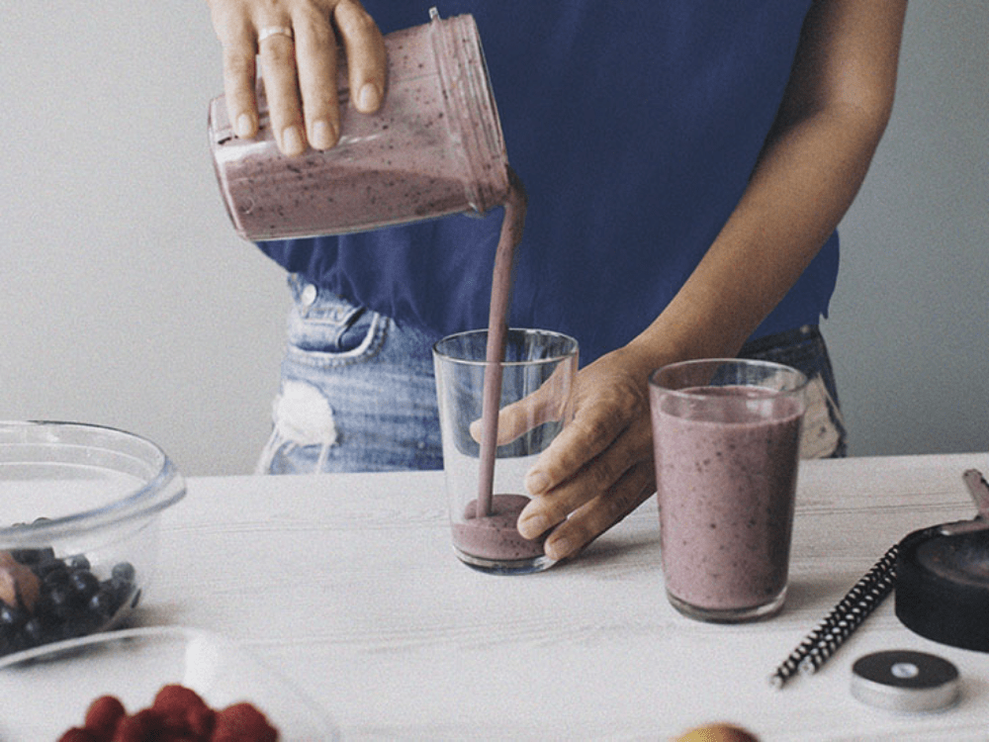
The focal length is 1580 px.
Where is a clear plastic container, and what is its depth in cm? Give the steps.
Location: (378, 147)
Edge pixels: (229, 210), (494, 100)
Apparent size = √((494 − 229)² + (210 − 100)²) = 287 px
Actual size ≈ 14.3 cm
Distance = focal length × actual size / apparent size = 1580 × 14.3 / 287 = 78.7 cm
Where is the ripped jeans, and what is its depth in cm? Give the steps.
Location: (396, 390)
Edge pixels: (281, 390), (831, 390)
Apparent size = 831 − 281 = 550 px
Actual size ≈ 39.5 cm
Distance = focal length × actual size / apparent size = 1580 × 39.5 / 550 = 113.5 cm
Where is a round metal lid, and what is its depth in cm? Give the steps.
Location: (905, 681)
Edge pixels: (852, 677), (959, 686)
Apparent size = √((959 − 852)² + (686 − 677)²) = 107 px
Actual size ≈ 4.9 cm
Distance = focal length × actual size / apparent size = 1580 × 4.9 / 107 = 72.4 cm
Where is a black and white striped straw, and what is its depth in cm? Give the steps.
Location: (840, 620)
Edge pixels: (777, 687), (898, 544)
Apparent size = √((898 − 777)² + (687 − 544)²) = 187 px
Actual size ≈ 9.2 cm
Distance = focal length × actual size / apparent size = 1580 × 9.2 / 187 = 77.7 cm
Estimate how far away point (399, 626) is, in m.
0.80
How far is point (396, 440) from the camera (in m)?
1.13
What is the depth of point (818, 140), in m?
1.09
